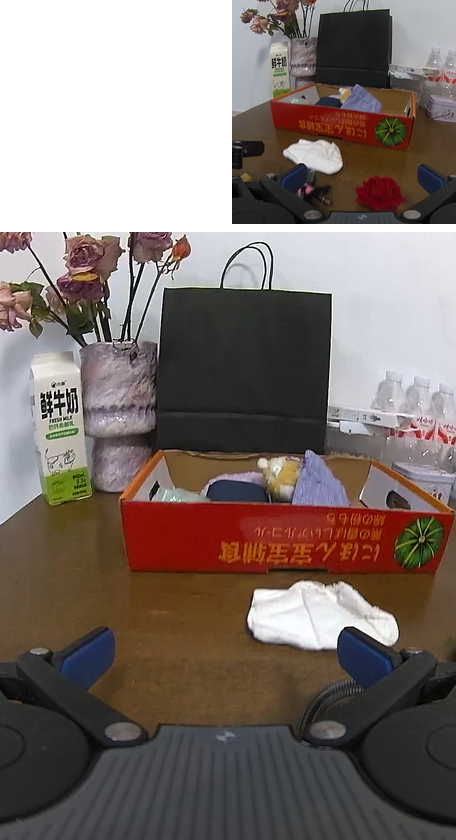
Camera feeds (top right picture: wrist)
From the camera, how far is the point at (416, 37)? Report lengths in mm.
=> around 526 millimeters
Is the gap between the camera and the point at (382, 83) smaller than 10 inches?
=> no
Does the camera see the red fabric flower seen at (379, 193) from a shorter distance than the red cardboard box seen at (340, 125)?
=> yes
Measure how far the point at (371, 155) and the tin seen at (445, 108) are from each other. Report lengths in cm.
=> around 29.6 centimeters
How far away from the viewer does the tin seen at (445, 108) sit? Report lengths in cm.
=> around 43.3 centimeters
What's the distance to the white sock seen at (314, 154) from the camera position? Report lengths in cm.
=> around 27.8 centimeters
